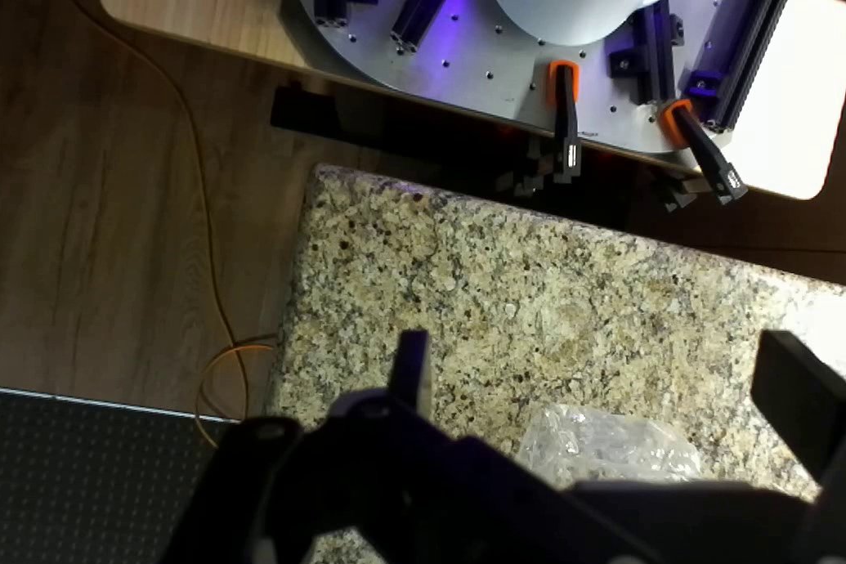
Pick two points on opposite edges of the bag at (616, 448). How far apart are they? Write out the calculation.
Real span ≈ 14.9 cm
Edges: (519, 442), (701, 455)
Apparent span = √((701 − 519)² + (455 − 442)²) = 182 px
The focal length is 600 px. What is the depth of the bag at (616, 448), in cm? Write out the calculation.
Distance = focal length × real span / apparent span = 600 × 14.9 / 182 = 49.1 cm
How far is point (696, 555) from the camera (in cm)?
8.4
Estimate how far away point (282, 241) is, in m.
1.31
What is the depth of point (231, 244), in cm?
128.7
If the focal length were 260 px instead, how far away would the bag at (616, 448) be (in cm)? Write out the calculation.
Distance = focal length × real span / apparent span = 260 × 14.9 / 182 = 21.3 cm
